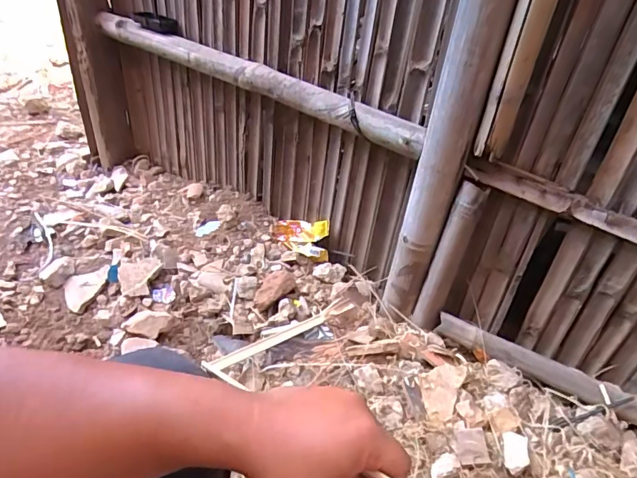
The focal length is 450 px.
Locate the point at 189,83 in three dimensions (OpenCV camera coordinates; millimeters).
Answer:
(-329, -395, 1132)

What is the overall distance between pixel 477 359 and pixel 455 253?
0.212 metres

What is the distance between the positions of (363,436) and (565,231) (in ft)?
2.106

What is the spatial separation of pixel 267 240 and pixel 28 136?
1001 mm

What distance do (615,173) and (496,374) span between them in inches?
15.68

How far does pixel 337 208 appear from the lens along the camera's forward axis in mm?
1017

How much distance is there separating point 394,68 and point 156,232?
0.657 metres

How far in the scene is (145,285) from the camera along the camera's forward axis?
0.960 meters

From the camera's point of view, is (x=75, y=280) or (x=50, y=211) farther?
(x=50, y=211)

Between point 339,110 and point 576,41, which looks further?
point 339,110

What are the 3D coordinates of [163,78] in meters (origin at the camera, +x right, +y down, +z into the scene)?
(-0.416, -0.432, 1.192)

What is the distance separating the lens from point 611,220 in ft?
2.327

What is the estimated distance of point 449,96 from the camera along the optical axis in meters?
0.711

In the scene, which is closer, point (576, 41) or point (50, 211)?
point (576, 41)

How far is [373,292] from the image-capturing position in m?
1.017

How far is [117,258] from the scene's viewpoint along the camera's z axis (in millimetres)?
1026

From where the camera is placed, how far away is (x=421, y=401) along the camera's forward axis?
2.613 ft

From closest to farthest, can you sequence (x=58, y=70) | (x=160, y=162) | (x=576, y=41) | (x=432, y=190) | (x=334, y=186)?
1. (x=576, y=41)
2. (x=432, y=190)
3. (x=334, y=186)
4. (x=160, y=162)
5. (x=58, y=70)

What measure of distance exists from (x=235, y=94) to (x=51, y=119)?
974mm

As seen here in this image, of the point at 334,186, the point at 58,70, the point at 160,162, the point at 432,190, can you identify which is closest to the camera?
the point at 432,190

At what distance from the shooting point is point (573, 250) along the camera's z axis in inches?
30.49

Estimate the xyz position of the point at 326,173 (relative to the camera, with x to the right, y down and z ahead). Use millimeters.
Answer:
(17, -144, 992)

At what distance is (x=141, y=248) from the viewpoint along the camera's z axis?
40.87 inches
